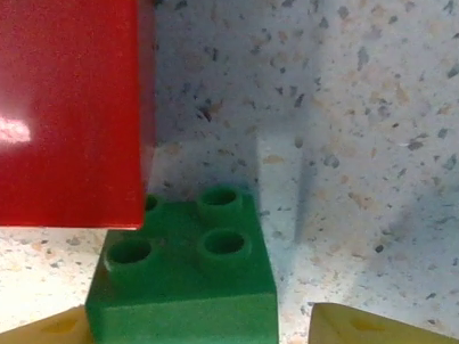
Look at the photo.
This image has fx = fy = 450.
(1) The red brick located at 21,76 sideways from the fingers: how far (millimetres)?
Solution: Left by 25 millimetres
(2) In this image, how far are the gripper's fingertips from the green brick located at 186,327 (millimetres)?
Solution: 19 millimetres
